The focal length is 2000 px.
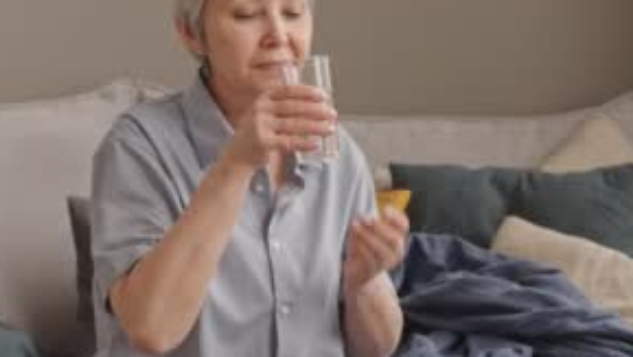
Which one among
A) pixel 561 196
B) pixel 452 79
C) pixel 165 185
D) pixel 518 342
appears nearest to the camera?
pixel 165 185

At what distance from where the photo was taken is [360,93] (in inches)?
170

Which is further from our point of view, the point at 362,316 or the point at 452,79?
the point at 452,79

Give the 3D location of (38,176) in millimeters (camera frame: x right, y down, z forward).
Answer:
(-499, -4, 3583)

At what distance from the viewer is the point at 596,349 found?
297 cm

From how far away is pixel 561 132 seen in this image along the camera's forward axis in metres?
4.10

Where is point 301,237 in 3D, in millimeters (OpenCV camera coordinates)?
(-20, 78, 2650)

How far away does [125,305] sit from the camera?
2.44m

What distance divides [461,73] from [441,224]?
0.84 metres

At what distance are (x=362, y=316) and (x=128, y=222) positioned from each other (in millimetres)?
348

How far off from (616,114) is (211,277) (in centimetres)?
191

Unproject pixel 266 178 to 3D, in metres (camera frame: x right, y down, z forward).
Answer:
(-0.07, 0.00, 2.64)

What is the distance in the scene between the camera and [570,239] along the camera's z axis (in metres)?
3.50

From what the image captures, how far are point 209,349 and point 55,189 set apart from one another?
3.57 ft

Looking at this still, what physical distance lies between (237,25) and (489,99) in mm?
1934

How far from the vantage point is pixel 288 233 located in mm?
2638

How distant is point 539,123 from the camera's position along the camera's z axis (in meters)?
4.10

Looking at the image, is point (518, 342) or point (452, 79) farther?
point (452, 79)

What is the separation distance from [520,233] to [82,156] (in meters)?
0.80

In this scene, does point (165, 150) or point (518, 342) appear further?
point (518, 342)

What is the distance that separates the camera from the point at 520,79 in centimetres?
443

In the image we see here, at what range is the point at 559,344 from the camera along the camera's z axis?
3.02 meters

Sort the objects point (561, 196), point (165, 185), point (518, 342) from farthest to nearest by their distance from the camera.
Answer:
point (561, 196) > point (518, 342) > point (165, 185)
